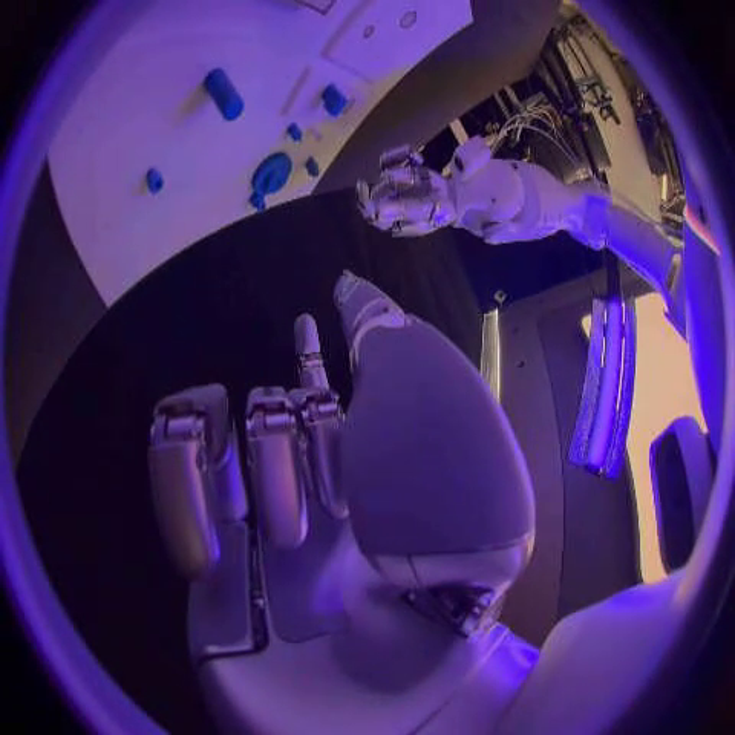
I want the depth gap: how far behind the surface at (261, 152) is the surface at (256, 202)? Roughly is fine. approx. 67 mm
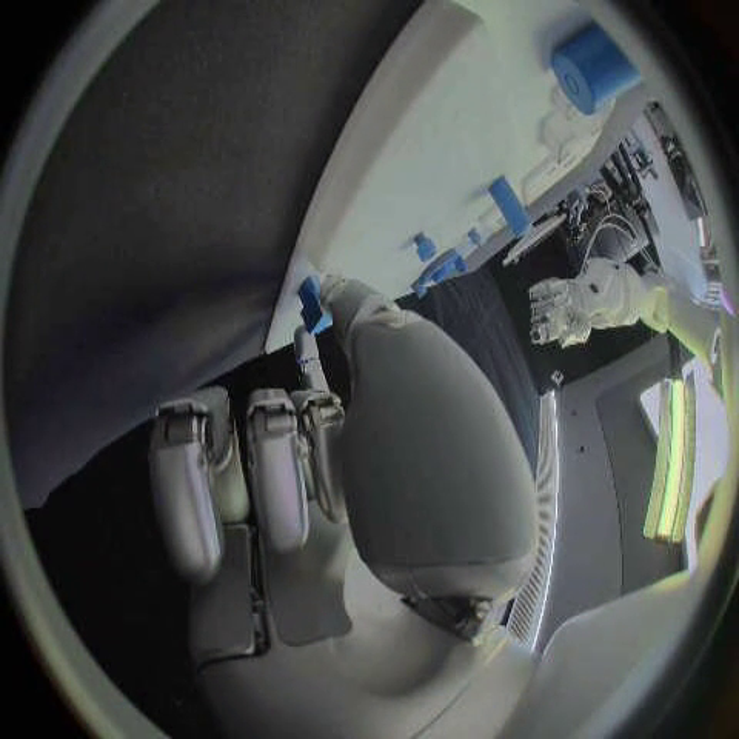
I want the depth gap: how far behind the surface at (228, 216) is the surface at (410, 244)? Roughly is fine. approx. 74 mm
